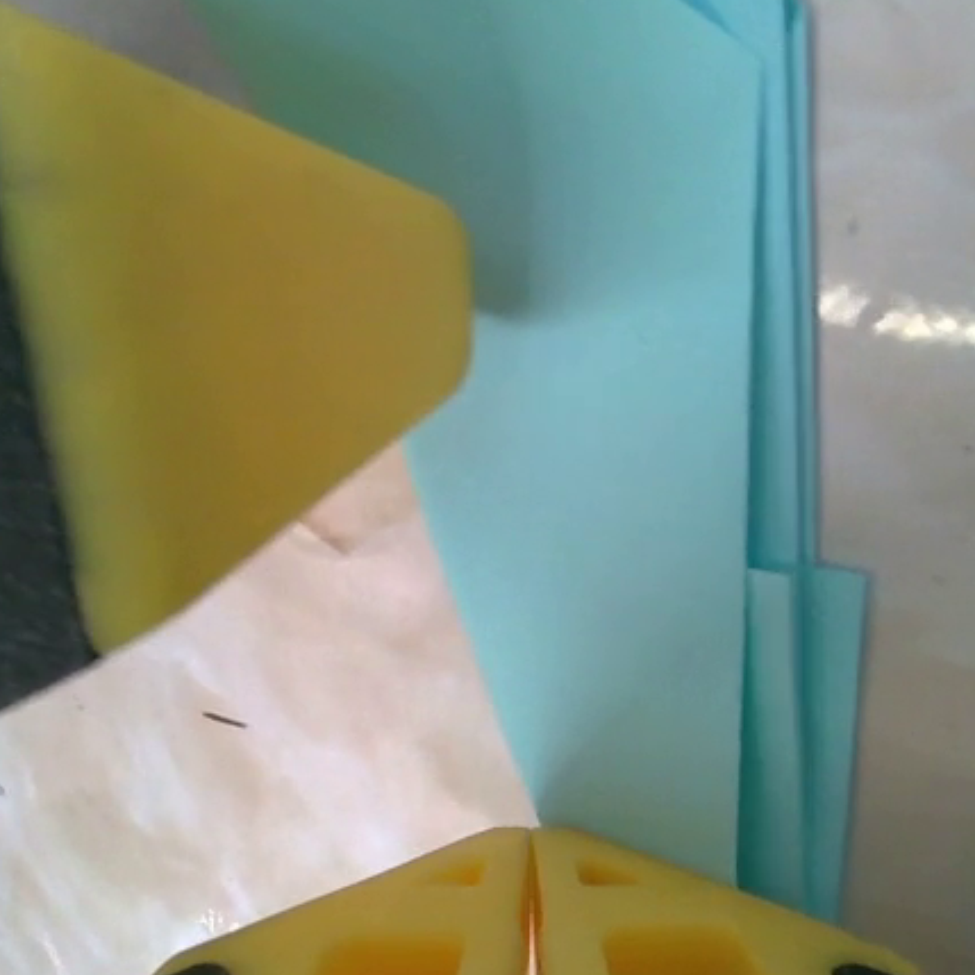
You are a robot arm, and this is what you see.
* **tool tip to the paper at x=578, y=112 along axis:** 17 millimetres
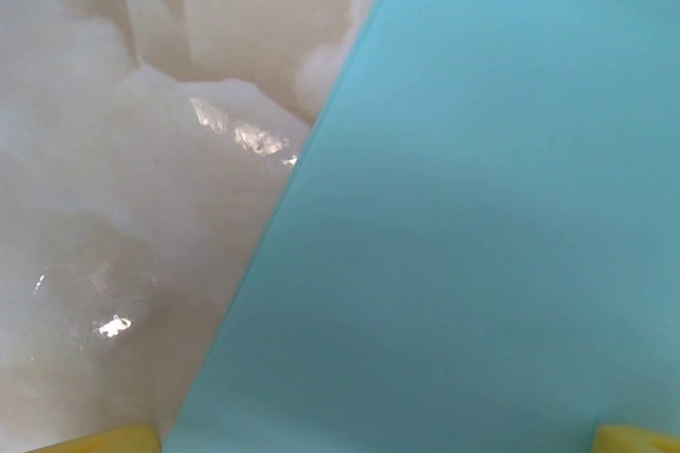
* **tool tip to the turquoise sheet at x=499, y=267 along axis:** 10 millimetres
